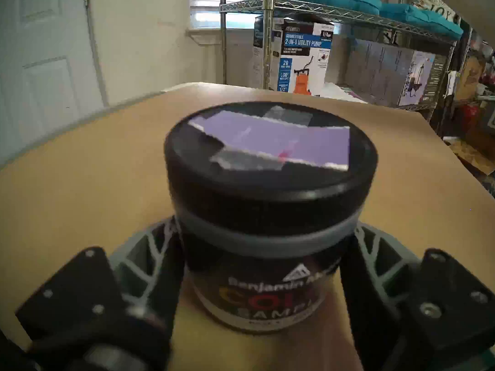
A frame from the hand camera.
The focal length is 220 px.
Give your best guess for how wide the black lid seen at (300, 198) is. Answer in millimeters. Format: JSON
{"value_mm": 64}
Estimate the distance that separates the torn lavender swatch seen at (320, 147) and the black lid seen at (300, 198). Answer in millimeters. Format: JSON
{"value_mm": 26}
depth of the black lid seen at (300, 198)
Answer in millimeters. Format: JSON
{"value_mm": 55}
